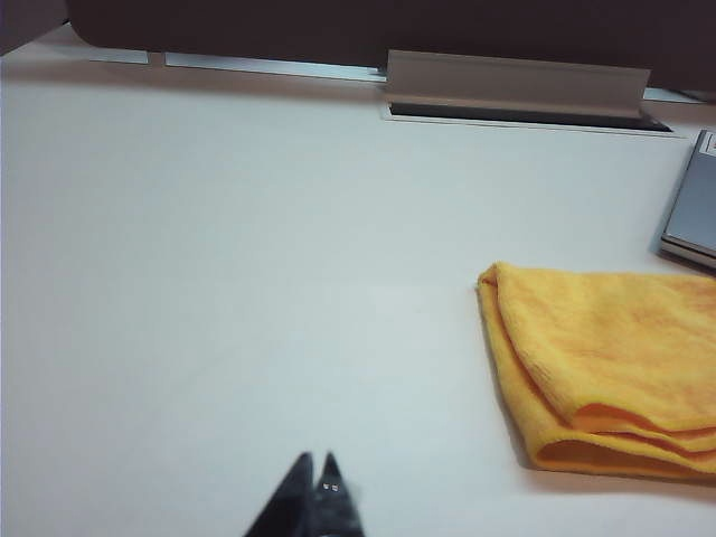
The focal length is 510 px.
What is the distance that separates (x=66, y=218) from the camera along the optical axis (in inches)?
15.26

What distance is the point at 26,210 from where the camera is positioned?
392mm

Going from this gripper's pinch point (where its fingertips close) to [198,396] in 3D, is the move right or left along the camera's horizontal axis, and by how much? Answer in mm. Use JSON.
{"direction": "left", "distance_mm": 78}

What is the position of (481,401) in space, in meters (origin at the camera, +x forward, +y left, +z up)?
(0.276, -0.062, -0.071)

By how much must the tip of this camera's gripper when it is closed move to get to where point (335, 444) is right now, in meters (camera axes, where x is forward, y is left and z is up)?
(0.152, 0.006, -0.047)

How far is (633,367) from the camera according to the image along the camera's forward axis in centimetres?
28.7

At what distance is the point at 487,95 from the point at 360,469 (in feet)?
2.030

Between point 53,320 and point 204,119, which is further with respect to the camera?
point 204,119

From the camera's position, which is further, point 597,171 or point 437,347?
point 597,171

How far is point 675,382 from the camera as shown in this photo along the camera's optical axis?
27.7 centimetres

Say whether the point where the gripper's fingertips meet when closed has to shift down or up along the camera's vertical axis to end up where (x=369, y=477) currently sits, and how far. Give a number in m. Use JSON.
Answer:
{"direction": "down", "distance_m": 0.057}

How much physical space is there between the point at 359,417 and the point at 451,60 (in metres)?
0.580

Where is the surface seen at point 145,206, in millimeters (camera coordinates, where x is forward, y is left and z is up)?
(413, 179, 51)

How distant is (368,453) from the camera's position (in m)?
0.244

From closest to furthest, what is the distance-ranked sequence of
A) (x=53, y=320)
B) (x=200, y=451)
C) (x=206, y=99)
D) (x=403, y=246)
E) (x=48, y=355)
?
(x=200, y=451)
(x=48, y=355)
(x=53, y=320)
(x=403, y=246)
(x=206, y=99)

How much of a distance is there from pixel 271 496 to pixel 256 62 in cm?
67.7

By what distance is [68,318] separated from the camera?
30.2 cm

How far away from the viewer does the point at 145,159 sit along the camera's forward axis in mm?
483

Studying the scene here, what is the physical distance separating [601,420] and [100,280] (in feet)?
1.005

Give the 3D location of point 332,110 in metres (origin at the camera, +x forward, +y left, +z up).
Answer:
(0.643, 0.044, 0.202)

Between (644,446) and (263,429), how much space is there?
18.4cm

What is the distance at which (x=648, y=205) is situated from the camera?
49.1 cm

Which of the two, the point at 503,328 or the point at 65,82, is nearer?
the point at 503,328

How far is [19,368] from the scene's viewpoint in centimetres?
26.8

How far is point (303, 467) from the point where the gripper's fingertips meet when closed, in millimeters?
151

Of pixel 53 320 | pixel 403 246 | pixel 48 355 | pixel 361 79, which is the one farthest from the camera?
pixel 361 79

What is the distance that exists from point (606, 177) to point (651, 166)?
76 mm
